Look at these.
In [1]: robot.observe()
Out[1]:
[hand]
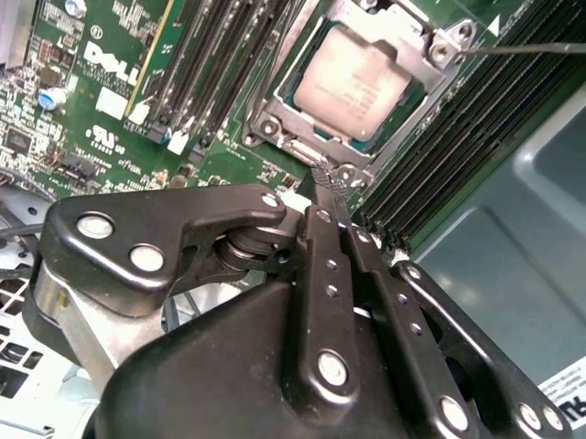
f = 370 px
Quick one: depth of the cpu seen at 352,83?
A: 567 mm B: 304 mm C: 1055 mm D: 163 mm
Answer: D
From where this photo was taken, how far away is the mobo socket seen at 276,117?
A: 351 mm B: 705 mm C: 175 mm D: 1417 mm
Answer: C
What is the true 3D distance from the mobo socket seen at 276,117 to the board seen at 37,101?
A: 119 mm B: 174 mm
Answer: A
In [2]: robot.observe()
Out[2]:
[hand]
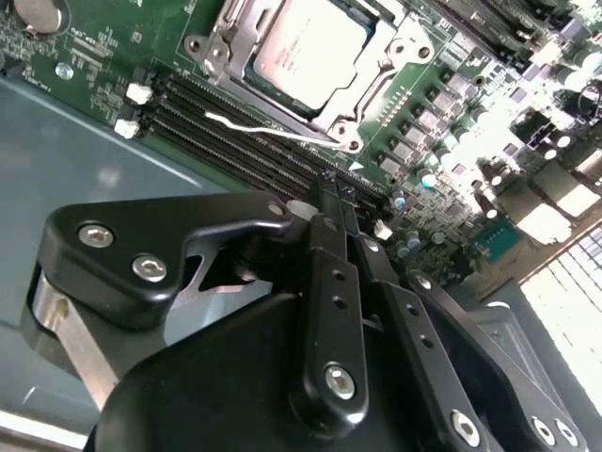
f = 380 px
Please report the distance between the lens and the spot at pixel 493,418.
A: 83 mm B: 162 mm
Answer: A
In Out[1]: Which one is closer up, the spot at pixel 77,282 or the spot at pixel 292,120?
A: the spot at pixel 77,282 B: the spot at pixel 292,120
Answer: A
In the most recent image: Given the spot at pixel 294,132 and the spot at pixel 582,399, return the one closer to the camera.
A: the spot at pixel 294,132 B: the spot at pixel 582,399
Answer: B
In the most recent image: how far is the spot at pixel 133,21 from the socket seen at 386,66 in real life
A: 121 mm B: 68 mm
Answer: A
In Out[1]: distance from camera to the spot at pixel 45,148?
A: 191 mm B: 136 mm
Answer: A
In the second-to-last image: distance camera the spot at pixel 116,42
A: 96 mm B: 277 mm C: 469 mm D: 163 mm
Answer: D
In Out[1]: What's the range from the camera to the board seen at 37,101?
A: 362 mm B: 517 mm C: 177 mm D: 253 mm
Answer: C
